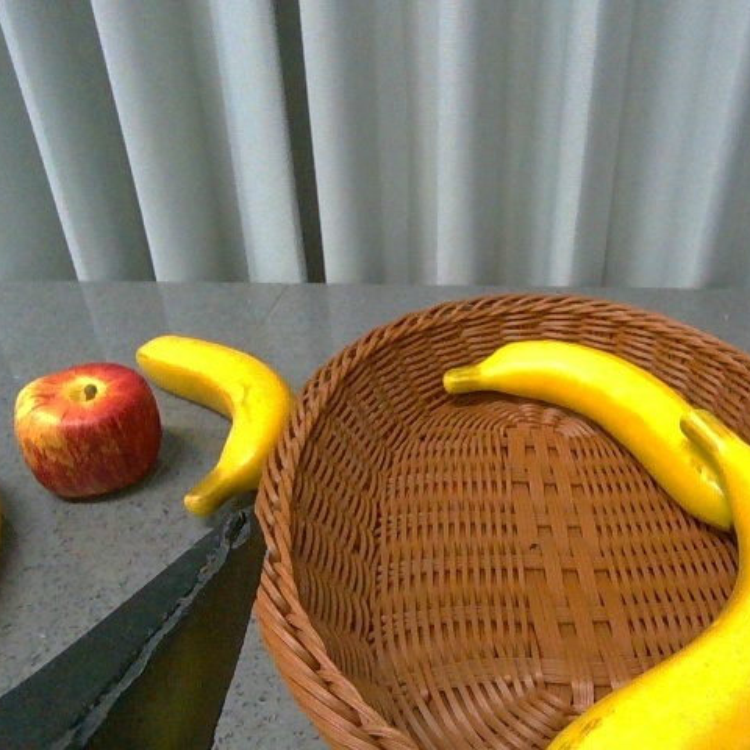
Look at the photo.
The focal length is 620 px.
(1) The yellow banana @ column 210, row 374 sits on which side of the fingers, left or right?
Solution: left
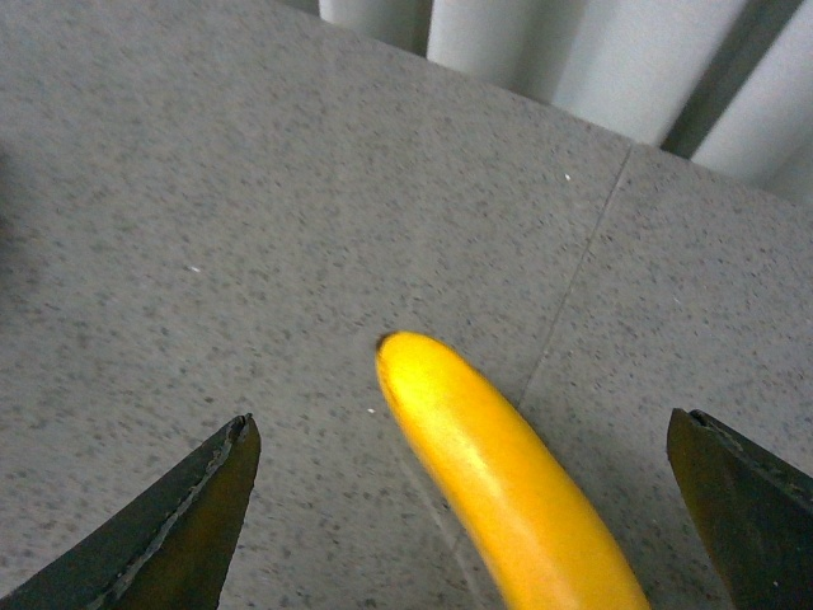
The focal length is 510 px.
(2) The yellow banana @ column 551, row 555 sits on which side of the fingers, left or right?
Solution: right
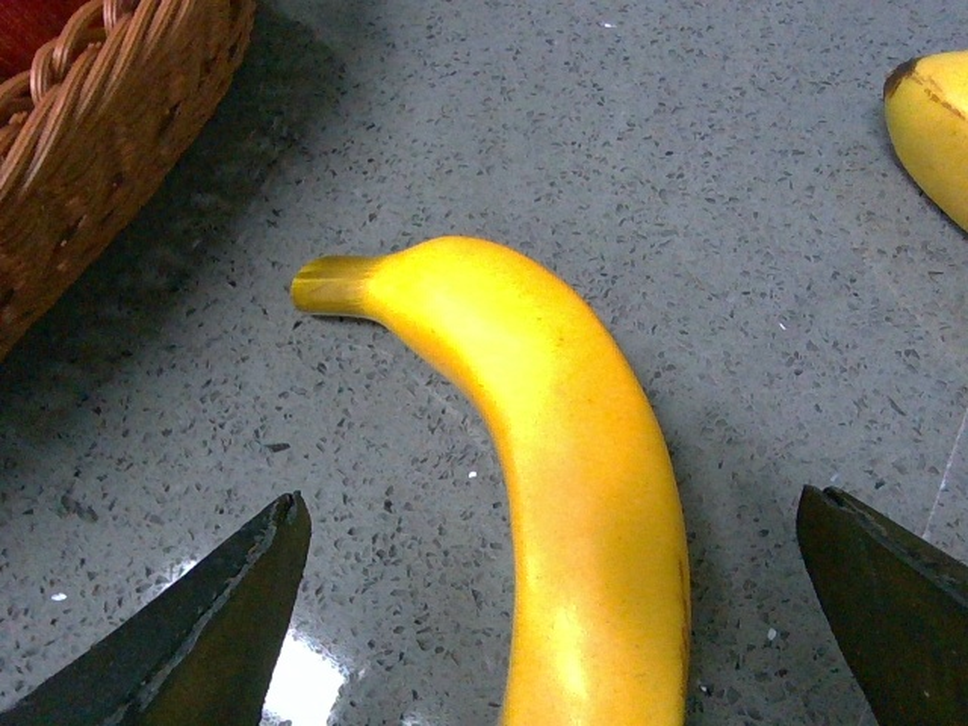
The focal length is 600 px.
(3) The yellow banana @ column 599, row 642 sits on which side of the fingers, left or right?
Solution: right
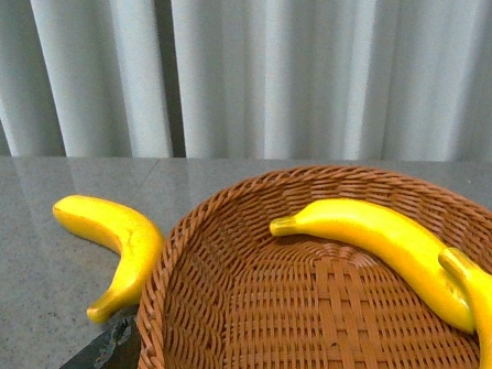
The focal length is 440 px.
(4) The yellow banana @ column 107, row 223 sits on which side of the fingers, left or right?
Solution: left
